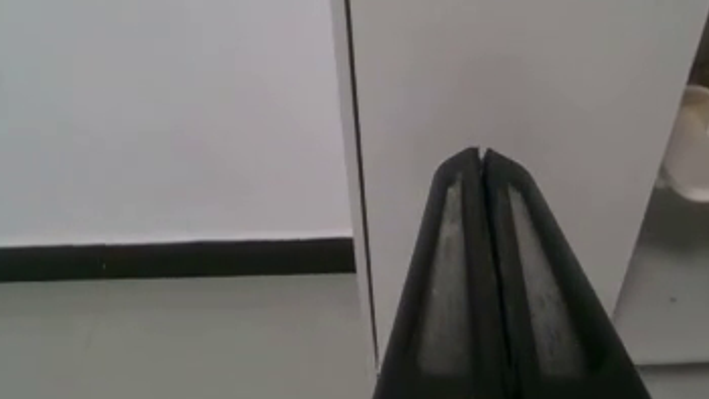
Looking at point (521, 13) and point (592, 252), the one further back is point (592, 252).
The estimated depth of point (250, 41) from the camera is 30.0 inches.
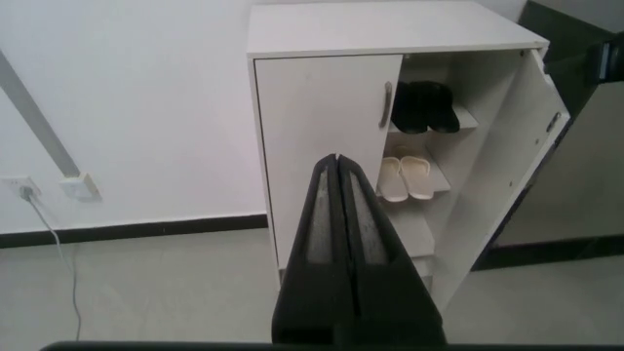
Looking at point (362, 49) and point (214, 236), the one further back is point (214, 236).
The estimated depth of point (591, 214) from the camera is 38.1 inches.
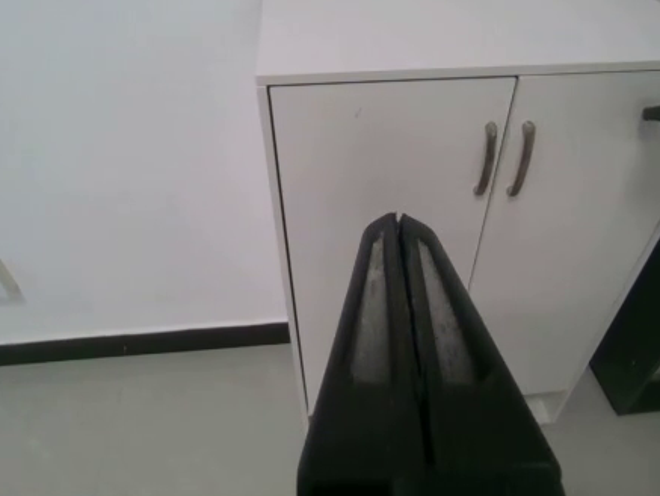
Looking at point (535, 164) and point (56, 213), the one further back is point (56, 213).
The estimated depth of point (126, 263) from the camera is 38.5 inches.
